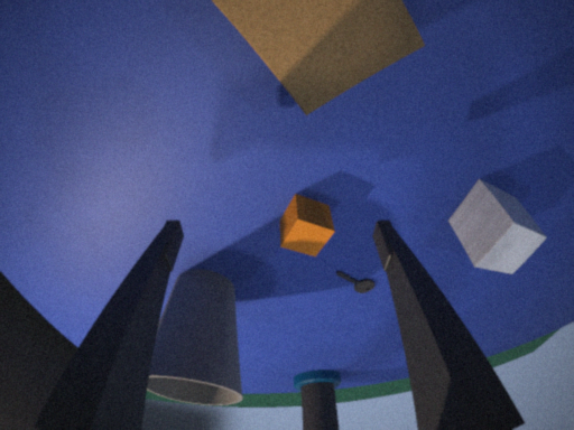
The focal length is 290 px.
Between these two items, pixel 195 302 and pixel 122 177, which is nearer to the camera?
pixel 122 177

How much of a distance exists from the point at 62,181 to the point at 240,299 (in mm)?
214

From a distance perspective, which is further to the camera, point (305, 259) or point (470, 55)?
point (305, 259)

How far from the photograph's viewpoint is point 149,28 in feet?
0.434

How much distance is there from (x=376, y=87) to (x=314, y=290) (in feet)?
0.684

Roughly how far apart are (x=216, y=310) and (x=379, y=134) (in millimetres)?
191

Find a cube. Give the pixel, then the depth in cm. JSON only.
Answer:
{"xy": [306, 225], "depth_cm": 19.7}

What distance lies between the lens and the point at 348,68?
0.113 metres

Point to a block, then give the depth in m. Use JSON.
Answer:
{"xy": [496, 228], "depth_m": 0.183}

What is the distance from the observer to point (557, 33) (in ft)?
0.395

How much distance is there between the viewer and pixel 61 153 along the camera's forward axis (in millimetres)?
179

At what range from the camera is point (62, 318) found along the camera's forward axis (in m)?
0.356

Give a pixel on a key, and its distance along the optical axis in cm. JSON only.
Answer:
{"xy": [359, 284], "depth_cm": 28.9}

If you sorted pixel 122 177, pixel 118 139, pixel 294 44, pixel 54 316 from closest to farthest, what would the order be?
pixel 294 44 → pixel 118 139 → pixel 122 177 → pixel 54 316

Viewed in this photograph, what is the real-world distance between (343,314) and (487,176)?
0.731 feet

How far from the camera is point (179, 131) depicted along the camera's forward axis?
17.8 cm

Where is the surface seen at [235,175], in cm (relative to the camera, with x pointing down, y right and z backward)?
(-2.8, -3.6, -20.3)

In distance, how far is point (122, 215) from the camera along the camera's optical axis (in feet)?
0.730

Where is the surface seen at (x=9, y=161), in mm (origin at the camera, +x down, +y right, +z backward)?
(-48, -251, -176)

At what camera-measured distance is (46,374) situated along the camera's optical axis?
0.378 meters

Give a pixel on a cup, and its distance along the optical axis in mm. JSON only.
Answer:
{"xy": [197, 342], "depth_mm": 204}
